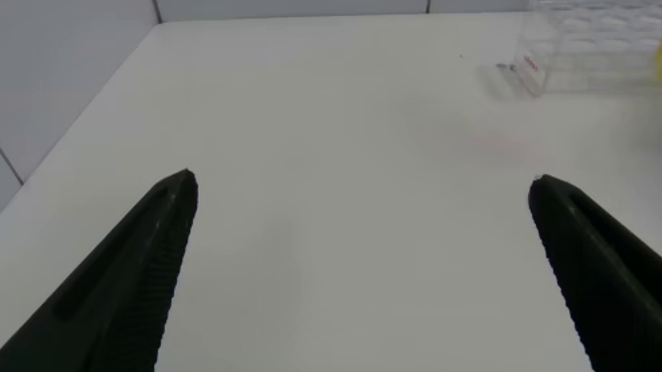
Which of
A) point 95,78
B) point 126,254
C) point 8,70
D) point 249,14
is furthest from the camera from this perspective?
point 249,14

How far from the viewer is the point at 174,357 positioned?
0.803ft

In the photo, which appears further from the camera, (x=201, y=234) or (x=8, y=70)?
(x=8, y=70)

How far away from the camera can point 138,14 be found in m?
0.560

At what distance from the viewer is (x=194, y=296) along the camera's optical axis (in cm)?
27.6

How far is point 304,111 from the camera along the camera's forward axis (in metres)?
0.436

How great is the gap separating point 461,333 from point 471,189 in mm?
130

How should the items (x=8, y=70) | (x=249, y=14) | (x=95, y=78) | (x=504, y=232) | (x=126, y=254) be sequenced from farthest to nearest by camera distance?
(x=249, y=14) > (x=95, y=78) > (x=8, y=70) > (x=504, y=232) > (x=126, y=254)

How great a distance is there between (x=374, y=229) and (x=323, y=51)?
0.975 feet

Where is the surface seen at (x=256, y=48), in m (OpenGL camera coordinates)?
(-0.093, 0.172, -0.547)

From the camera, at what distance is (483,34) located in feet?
1.852

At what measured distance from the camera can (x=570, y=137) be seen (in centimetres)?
39.5

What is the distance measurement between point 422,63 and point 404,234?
0.269 m

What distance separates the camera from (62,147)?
39.9cm

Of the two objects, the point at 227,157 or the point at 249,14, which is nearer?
the point at 227,157

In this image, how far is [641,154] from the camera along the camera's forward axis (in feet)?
1.227

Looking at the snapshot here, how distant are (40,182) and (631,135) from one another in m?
0.522

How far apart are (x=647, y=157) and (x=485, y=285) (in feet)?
0.698

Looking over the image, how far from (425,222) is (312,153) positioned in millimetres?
121

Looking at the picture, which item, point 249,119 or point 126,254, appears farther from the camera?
point 249,119

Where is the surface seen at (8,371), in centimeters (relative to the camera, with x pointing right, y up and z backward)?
(-4.7, -2.7, -6.1)

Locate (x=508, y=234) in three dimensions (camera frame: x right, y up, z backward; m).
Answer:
(0.126, -0.035, -0.309)

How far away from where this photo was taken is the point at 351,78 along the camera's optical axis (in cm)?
48.4
